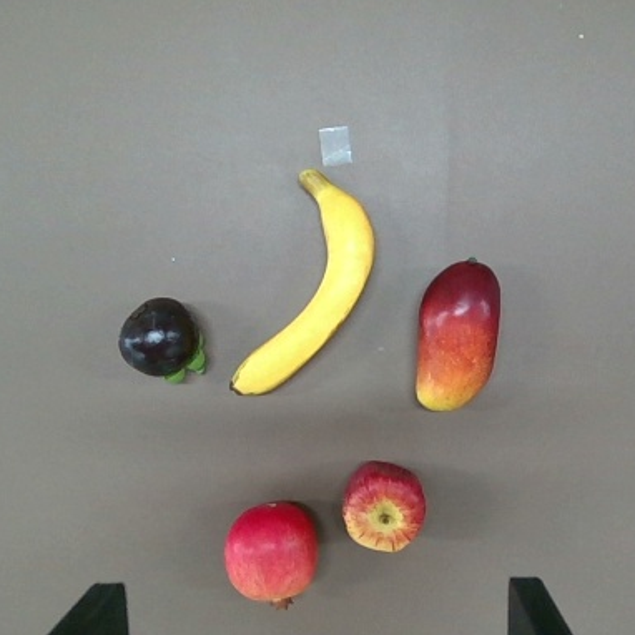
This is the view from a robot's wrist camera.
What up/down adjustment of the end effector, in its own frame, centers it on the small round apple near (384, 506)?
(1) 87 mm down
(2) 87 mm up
(1)
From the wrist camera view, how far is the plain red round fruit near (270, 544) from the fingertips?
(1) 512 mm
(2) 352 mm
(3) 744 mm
(2)
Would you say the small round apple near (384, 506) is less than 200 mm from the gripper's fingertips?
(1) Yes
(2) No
(2)
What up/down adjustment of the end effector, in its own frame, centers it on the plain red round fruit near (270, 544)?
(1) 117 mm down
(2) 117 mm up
(1)
